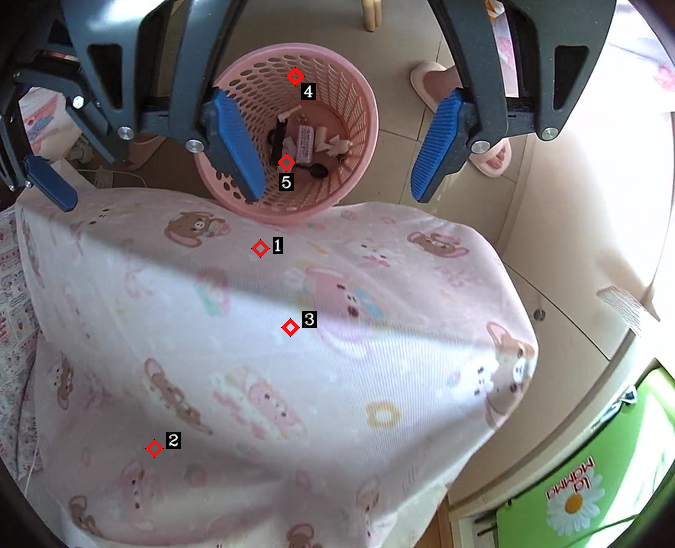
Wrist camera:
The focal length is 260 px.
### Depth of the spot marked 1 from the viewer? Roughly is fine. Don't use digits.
seventeen centimetres

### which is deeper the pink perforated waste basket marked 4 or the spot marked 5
the spot marked 5

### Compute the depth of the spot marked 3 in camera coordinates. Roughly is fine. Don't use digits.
thirteen centimetres

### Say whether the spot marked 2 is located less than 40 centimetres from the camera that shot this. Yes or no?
yes

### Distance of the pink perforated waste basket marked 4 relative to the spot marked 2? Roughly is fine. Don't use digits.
fifty-three centimetres

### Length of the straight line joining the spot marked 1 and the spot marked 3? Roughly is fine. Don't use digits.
seven centimetres

